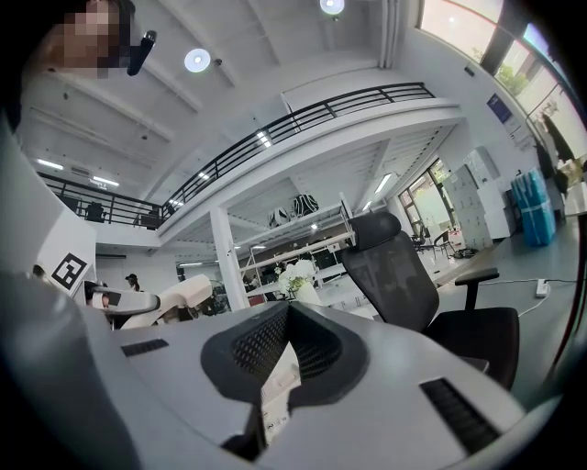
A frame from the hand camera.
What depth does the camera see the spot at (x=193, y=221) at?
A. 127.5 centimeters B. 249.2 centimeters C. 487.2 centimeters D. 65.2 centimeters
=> B
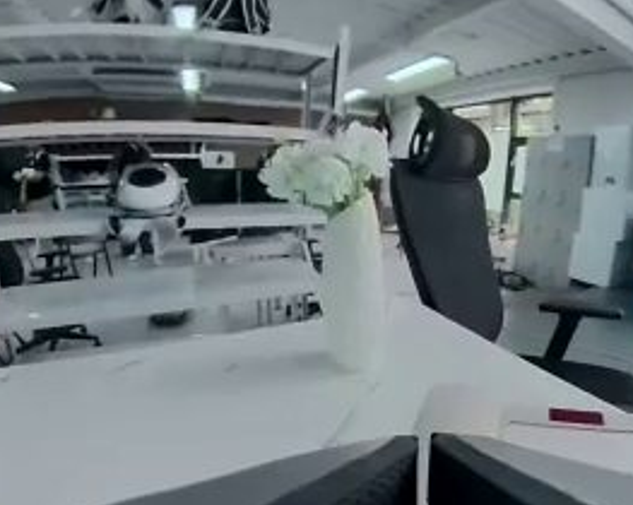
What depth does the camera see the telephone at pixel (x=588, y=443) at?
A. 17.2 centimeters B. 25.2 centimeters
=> A
